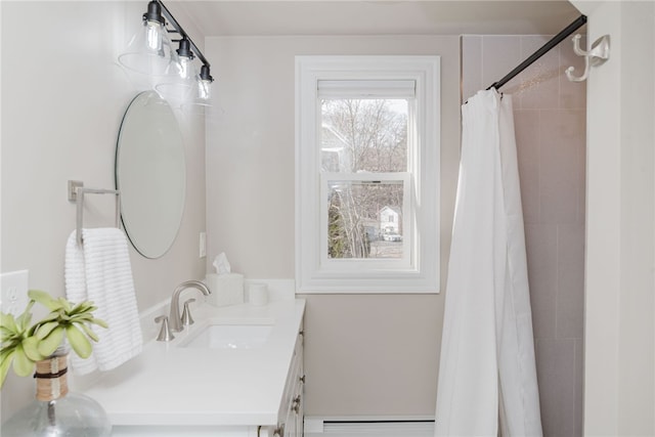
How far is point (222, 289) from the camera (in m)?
1.981
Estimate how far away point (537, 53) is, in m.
1.377
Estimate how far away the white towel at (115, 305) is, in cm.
98.3
